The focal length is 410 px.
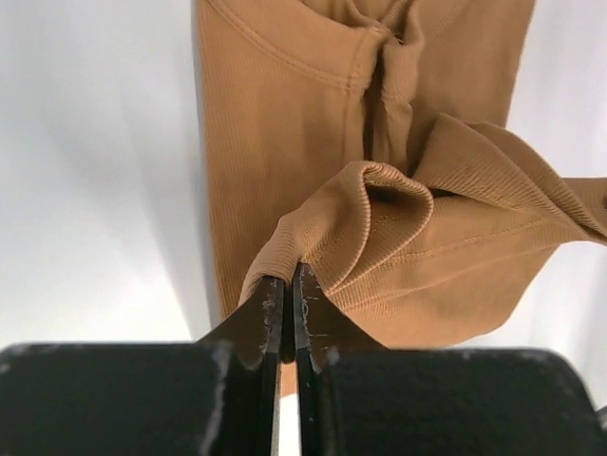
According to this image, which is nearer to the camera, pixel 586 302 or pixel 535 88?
pixel 535 88

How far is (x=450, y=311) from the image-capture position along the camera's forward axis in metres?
0.232

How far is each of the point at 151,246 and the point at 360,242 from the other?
3.74 inches

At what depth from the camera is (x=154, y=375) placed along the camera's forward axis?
3.3 cm

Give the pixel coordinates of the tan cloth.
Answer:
[375, 231]

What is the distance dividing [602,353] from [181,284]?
0.424 meters

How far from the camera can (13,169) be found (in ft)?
0.494

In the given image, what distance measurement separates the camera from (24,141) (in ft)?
0.490

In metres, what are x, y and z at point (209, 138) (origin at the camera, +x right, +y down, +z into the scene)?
(-0.040, -0.038, 0.171)

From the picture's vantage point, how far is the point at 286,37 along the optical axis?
6.55 inches

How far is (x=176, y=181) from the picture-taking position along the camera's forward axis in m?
0.179

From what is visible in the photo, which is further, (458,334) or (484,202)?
(458,334)

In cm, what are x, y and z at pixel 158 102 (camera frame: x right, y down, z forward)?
(-5.9, -5.1, 16.5)

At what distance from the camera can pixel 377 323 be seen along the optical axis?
0.202m

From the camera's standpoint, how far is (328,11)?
176 mm

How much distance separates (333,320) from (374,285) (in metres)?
0.094

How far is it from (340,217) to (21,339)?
144 mm
